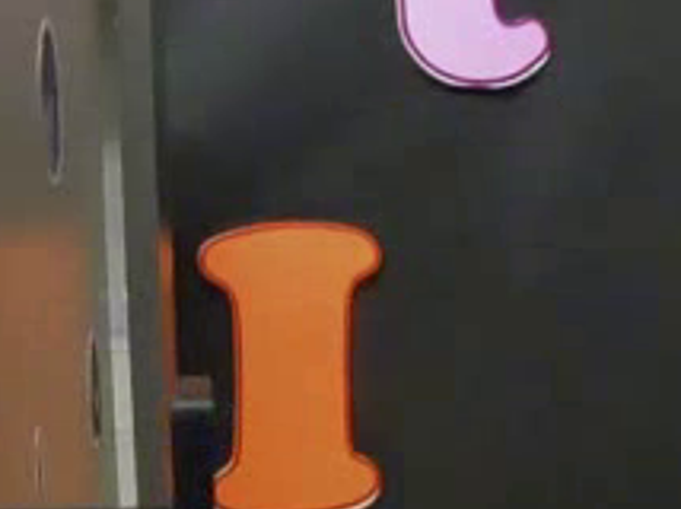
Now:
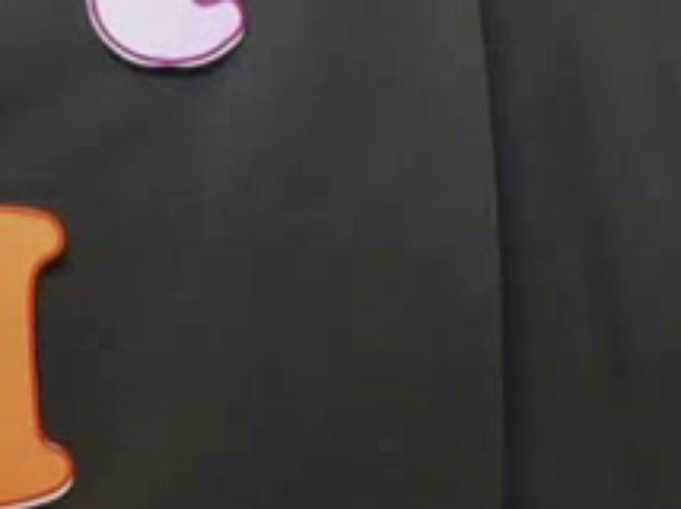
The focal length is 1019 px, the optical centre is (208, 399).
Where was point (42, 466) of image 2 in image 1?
[350, 477]
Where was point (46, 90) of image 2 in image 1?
[355, 108]
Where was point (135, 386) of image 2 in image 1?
[442, 403]
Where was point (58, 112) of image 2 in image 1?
[367, 131]
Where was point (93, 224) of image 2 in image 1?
[405, 243]
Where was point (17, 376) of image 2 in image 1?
[330, 390]
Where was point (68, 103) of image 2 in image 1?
[376, 122]
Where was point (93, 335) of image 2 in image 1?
[403, 352]
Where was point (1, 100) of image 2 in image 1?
[312, 117]
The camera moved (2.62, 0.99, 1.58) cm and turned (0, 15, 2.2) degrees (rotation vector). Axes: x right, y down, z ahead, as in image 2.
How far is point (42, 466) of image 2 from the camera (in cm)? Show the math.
Match in image 1: (350, 477)
Lens distortion: too large to triangulate
Depth ≈ 60.3 cm
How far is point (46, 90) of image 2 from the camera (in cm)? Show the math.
Match in image 1: (355, 108)
Lens distortion: too large to triangulate
Depth ≈ 57.3 cm
